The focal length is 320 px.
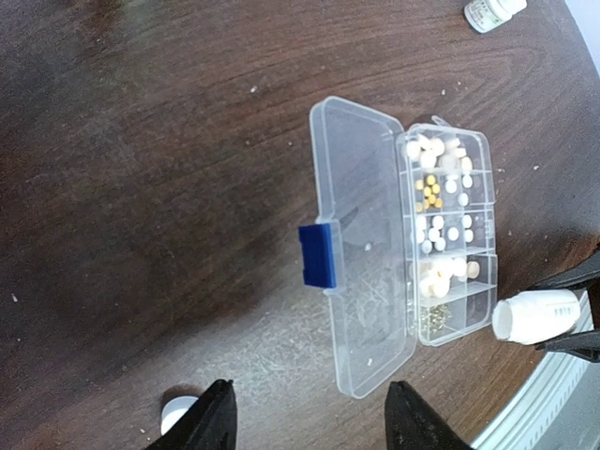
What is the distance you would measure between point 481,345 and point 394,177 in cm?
14.9

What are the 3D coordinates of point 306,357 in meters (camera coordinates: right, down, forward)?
(-0.001, 0.065, 0.158)

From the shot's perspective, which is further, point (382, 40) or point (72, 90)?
point (382, 40)

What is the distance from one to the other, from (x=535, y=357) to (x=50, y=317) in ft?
1.243

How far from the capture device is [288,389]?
155 mm

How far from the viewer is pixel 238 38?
143mm

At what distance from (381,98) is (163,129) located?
0.400ft

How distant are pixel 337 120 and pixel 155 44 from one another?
103mm

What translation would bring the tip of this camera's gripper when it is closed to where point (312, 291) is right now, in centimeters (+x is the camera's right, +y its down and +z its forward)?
(0.1, -2.4, 6.6)

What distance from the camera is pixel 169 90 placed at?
0.434 feet

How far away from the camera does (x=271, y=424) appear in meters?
0.152

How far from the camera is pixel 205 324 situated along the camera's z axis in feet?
0.462

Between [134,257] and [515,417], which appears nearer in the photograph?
[134,257]

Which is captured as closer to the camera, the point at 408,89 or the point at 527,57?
the point at 408,89

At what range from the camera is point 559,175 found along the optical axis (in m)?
0.247

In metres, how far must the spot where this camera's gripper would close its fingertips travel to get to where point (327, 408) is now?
0.085

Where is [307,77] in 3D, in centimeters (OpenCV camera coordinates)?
(-0.1, -8.5, 15.6)

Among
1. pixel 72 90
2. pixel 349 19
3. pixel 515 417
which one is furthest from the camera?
pixel 515 417

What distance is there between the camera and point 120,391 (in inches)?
4.93

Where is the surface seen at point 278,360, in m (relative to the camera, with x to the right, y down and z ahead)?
(-0.015, 0.065, 0.153)

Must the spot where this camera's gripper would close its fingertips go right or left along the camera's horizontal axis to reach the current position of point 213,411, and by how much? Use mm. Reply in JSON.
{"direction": "left", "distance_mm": 27}

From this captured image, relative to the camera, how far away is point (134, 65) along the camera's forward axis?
0.411 ft

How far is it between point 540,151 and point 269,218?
0.852ft

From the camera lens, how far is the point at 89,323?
12.1cm

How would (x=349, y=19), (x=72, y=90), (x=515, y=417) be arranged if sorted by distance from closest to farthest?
(x=72, y=90), (x=349, y=19), (x=515, y=417)

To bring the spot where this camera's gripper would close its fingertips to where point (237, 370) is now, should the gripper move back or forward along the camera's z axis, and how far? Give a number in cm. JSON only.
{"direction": "forward", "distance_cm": 5.3}

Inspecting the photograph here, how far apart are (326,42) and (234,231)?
4.69 inches
